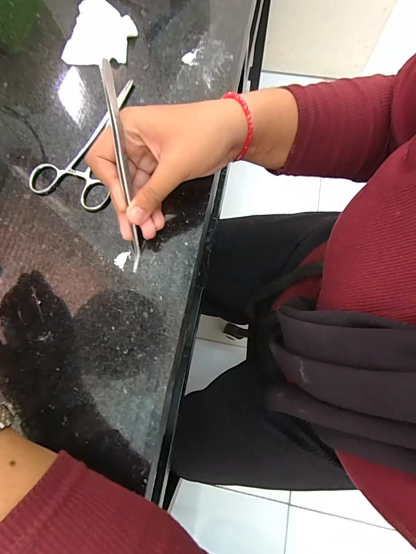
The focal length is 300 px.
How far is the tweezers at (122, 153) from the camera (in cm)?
22.3
